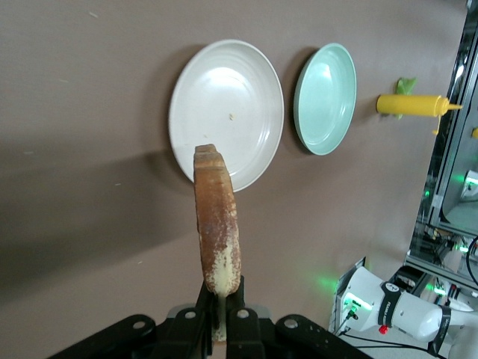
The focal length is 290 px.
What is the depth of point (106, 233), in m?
0.330
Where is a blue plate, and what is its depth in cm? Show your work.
Position in the image: (326, 90)
Endpoints: (325, 46), (325, 154)
Size in pixels = 154 − 46 = 108 px
Actual size ≈ 19.7 cm
Depth = focal length × actual size ÷ size in pixels = 290 × 19.7 ÷ 108 = 52.9 cm
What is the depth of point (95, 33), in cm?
27.4
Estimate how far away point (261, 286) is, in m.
0.584
